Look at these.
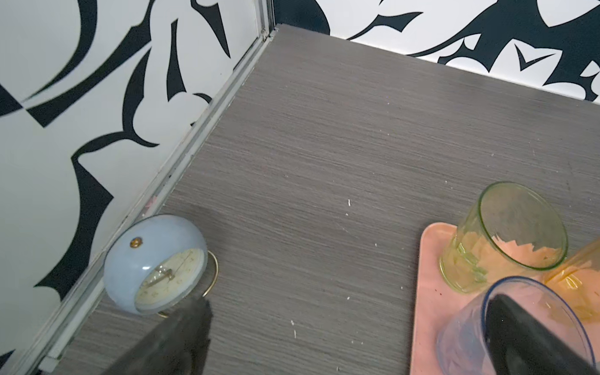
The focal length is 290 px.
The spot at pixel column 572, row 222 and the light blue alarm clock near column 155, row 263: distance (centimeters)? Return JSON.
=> {"value_cm": 56}
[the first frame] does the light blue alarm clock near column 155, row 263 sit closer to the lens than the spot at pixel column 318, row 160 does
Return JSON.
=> {"value": true}
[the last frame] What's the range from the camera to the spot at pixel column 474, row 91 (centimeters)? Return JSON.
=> {"value_cm": 54}
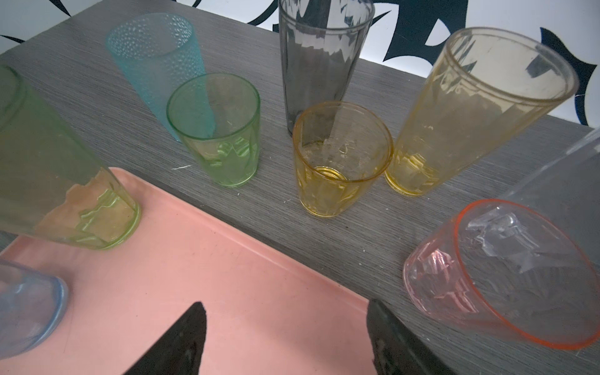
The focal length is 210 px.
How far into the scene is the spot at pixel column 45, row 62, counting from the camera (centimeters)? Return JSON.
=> {"value_cm": 36}
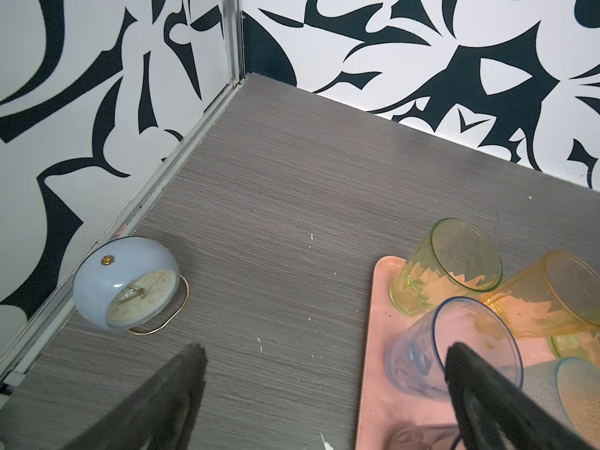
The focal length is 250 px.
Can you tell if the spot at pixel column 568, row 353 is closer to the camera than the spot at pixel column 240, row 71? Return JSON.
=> {"value": true}
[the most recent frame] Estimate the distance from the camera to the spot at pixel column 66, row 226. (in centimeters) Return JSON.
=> {"value_cm": 37}
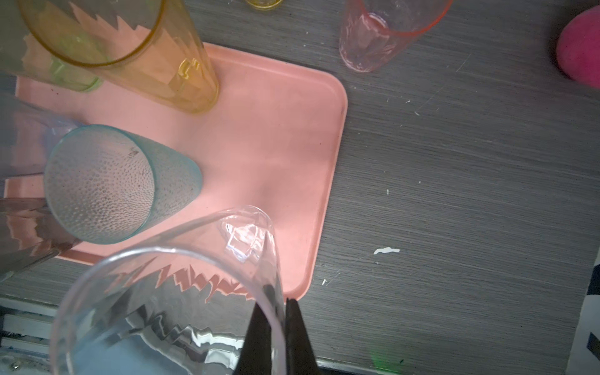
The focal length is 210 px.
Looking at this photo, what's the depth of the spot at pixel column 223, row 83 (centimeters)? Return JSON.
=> {"value_cm": 26}
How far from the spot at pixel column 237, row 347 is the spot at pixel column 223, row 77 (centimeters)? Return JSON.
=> {"value_cm": 26}
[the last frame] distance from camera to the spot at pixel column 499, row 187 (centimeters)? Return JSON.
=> {"value_cm": 27}
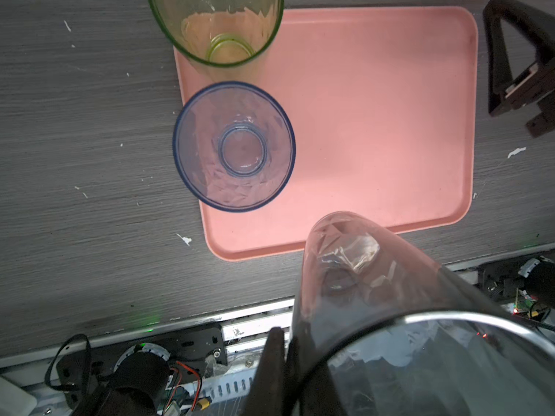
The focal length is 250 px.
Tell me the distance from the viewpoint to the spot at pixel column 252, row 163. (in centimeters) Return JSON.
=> {"value_cm": 19}
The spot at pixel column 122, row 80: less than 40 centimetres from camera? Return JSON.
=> {"value": true}
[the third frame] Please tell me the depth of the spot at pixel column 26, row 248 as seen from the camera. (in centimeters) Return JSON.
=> {"value_cm": 33}
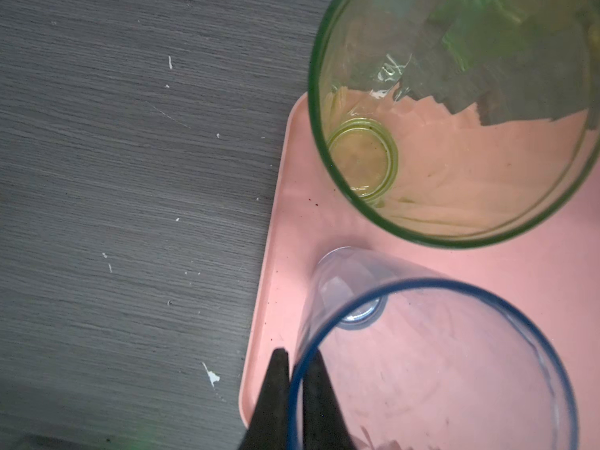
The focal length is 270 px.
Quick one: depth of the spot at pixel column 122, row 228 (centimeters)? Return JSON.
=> {"value_cm": 22}
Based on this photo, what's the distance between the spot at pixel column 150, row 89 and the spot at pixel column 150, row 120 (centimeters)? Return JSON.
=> {"value_cm": 2}
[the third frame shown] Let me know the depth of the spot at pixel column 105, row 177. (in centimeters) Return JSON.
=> {"value_cm": 40}
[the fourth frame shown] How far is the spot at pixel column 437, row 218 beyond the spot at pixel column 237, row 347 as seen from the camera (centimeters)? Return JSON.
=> {"value_cm": 14}
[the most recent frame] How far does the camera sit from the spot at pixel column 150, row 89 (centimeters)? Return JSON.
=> {"value_cm": 21}
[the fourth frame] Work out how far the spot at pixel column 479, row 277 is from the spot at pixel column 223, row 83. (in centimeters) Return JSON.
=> {"value_cm": 41}
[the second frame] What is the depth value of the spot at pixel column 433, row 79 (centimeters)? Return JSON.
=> {"value_cm": 17}
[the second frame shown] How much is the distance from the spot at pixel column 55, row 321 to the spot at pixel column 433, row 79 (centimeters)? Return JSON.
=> {"value_cm": 38}
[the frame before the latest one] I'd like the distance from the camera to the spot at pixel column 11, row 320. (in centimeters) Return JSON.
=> {"value_cm": 31}
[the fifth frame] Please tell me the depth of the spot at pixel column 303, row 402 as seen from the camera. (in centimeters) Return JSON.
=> {"value_cm": 7}
